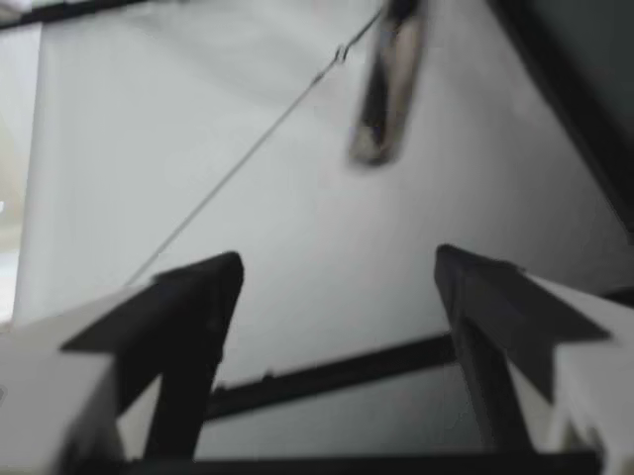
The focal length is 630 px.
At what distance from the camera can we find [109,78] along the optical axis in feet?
2.329

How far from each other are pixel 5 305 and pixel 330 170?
0.335m

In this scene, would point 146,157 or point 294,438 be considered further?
point 146,157

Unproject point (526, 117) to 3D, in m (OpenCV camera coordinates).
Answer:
(0.197, -0.122, 0.657)

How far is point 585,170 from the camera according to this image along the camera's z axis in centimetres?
60.1

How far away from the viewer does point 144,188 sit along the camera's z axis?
637 millimetres

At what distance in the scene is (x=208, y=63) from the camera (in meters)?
0.728

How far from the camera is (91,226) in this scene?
614 millimetres

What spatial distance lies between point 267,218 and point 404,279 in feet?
0.484

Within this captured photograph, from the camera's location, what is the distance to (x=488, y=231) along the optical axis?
614 mm

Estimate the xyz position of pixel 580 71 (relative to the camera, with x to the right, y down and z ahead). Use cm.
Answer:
(23.1, -15.5, 60.0)

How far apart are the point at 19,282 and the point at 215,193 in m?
0.201

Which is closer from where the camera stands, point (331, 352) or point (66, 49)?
point (331, 352)

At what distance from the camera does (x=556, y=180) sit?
619 mm

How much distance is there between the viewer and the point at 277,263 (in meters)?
0.596

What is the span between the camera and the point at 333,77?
0.722m

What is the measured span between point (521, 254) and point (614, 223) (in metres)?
0.087

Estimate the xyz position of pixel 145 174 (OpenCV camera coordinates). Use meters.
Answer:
(-0.195, -0.061, 0.645)

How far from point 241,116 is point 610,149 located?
14.78 inches

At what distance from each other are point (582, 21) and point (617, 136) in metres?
0.111
